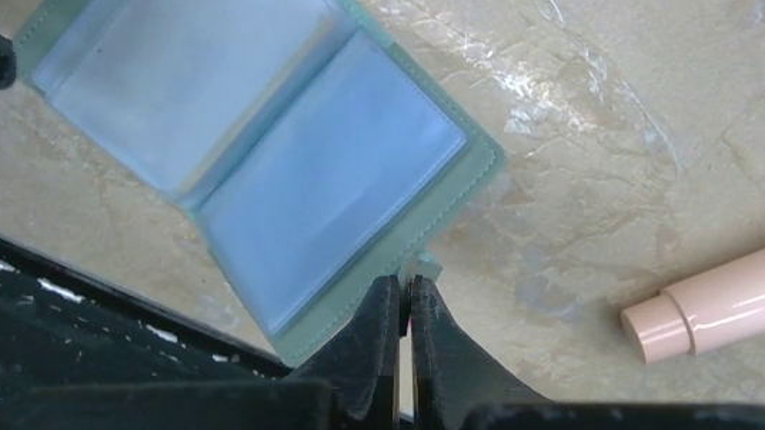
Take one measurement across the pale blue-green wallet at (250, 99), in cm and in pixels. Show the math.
True span ≈ 9.6 cm
Edges: (159, 189), (353, 0)
Span in the image = √((353 - 159)² + (189 - 0)²) = 271 px
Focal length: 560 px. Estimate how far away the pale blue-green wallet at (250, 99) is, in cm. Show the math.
Depth = focal length × true span / span in the image = 560 × 9.6 / 271 = 19.8 cm
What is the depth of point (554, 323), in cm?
25.4
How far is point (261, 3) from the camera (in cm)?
18.4
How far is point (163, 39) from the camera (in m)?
0.188
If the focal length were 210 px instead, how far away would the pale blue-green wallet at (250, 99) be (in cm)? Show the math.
Depth = focal length × true span / span in the image = 210 × 9.6 / 271 = 7.4 cm
